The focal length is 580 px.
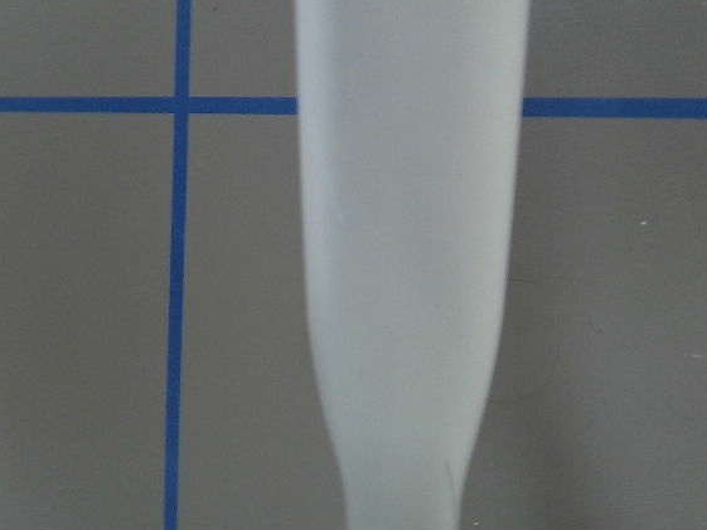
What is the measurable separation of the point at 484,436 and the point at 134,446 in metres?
0.23

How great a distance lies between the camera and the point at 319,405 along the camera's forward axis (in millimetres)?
357

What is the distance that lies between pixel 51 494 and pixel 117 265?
0.18 meters

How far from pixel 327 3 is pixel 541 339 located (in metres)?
0.22

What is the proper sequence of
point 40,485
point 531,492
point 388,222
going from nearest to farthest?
point 388,222 → point 531,492 → point 40,485

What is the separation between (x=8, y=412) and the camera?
1.368 ft

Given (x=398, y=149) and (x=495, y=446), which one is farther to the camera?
(x=495, y=446)

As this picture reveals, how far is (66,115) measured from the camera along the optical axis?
382 millimetres

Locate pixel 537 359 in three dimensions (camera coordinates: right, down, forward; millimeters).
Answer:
(101, 52, 320)

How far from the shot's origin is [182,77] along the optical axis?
1.180 feet

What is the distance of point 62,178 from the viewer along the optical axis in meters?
0.39

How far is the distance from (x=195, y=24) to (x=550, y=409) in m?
0.31

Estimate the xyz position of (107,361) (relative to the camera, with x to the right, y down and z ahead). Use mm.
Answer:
(-167, 66, 391)

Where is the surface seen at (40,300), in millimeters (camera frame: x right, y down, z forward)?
(-217, 25, 401)

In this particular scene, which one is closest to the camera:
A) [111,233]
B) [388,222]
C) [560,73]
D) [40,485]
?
[388,222]

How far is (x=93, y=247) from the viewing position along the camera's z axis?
1.266ft

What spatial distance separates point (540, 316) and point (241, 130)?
20.4cm

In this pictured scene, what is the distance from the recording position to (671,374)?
11.97 inches

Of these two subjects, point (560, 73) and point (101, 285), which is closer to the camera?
point (560, 73)

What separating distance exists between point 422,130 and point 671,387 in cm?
22.3

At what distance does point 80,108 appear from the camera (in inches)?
14.93

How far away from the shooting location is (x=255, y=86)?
0.35m

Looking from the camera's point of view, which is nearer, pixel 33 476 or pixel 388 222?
pixel 388 222
